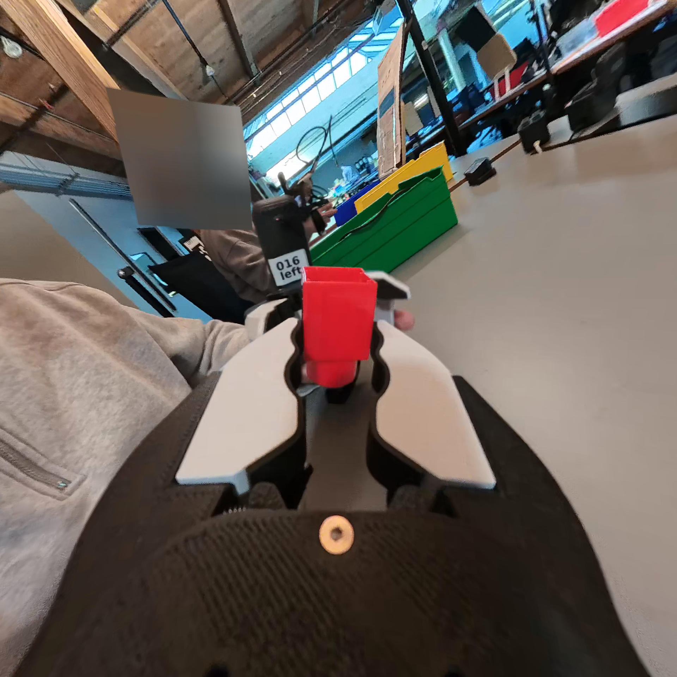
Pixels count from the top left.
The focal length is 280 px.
Prompt: Estimate the true distance between the green bin located at column 395, row 227 and point column 419, row 304.
Response: 19.9 cm.

Prompt: Distance between point column 221, row 84 and point column 604, row 568 please
Response: 681.4 cm.

Prompt: Where along the depth axis is point column 419, row 304, counting from the camera?
Response: 37.1 cm.

Prompt: Camera distance of point column 222, row 56?
Response: 433.9 cm.

Prompt: What is the depth value of the green bin located at column 395, row 227?
Response: 50.1 cm.

Prompt: How far is point column 604, row 568 from me, looking through this camera?
Response: 11.1 cm.

Prompt: What's the depth of point column 476, row 6 in this frame?
Response: 185.8 cm.

Prompt: For this photo, is point column 221, row 84 or point column 454, row 422 closer to the camera?
Response: Point column 454, row 422.

